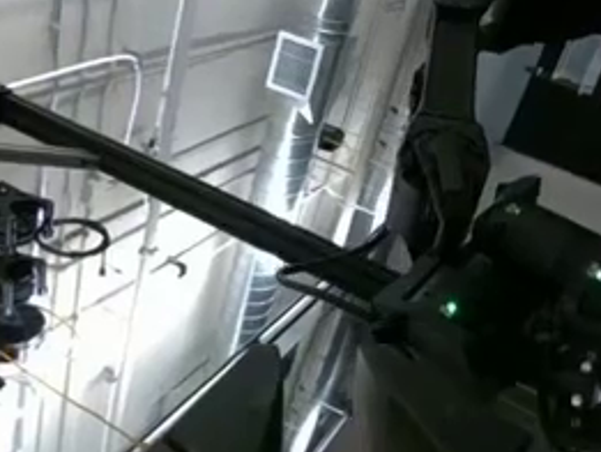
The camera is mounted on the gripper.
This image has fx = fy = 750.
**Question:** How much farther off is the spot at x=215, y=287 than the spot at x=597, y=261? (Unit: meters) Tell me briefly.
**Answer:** Looks like 4.35 m.

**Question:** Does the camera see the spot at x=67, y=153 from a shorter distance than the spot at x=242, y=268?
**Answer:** Yes.

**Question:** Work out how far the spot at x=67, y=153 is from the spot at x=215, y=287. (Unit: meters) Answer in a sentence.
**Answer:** That's roughly 3.90 m.

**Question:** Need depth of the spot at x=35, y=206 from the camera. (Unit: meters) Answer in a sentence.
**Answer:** I'd say 2.95 m.

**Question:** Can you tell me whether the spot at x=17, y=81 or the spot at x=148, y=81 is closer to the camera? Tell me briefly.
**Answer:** Going with the spot at x=17, y=81.

